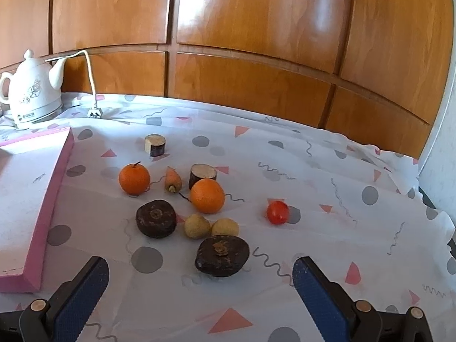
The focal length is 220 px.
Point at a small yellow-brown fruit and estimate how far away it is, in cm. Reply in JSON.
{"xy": [224, 225], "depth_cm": 22.6}
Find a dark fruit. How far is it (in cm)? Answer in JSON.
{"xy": [155, 217], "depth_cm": 22.2}
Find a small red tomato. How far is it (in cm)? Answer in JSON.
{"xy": [276, 212], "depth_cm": 25.4}
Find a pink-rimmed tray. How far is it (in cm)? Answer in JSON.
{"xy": [14, 195], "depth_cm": 23.4}
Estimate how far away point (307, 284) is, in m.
0.089
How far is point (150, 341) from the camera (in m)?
0.141
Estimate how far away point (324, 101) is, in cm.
44.1
